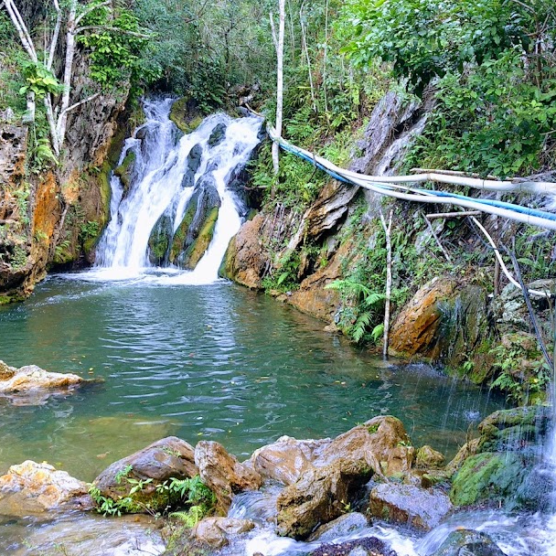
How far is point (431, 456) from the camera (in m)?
5.328
